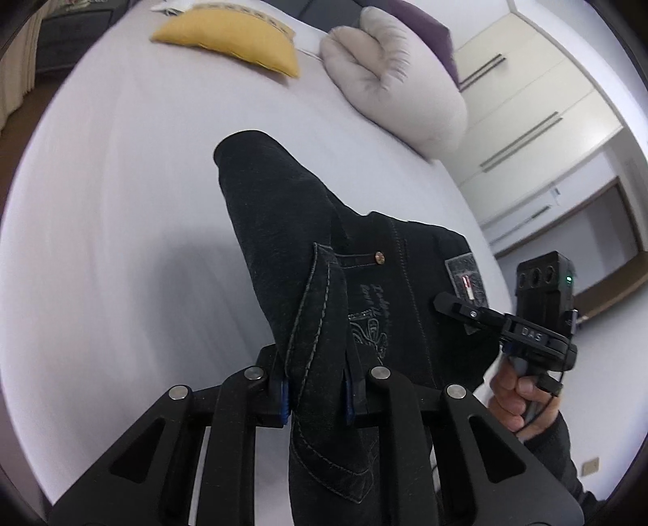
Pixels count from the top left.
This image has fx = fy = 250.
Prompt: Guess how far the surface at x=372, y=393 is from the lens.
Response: about 0.073 m

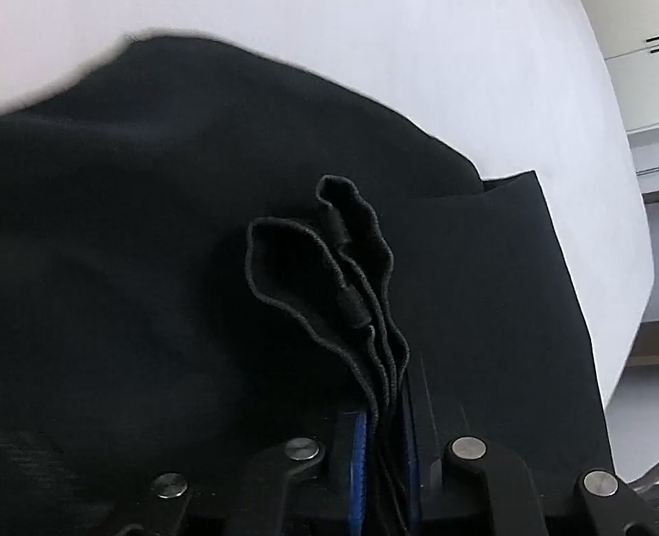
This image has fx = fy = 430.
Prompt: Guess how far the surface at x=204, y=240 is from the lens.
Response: about 0.137 m

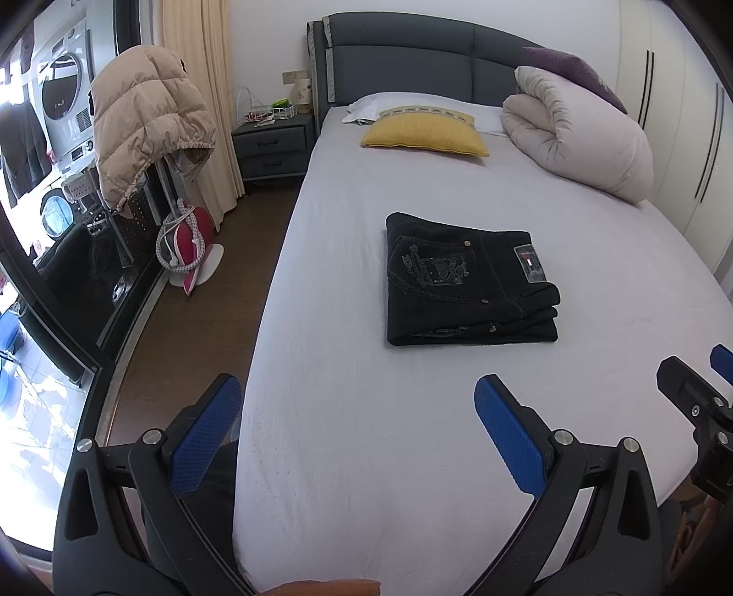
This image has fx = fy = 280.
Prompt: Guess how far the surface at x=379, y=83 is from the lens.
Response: about 1.403 m

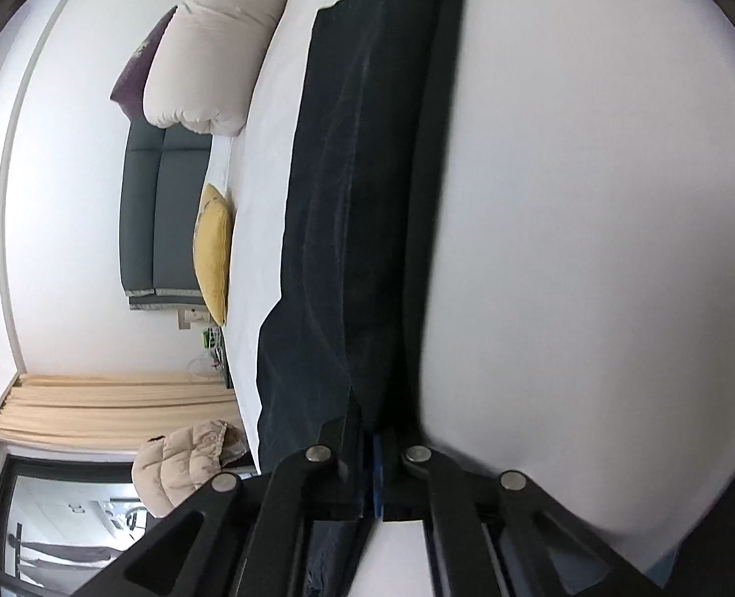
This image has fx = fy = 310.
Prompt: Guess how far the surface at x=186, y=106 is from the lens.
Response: about 0.622 m

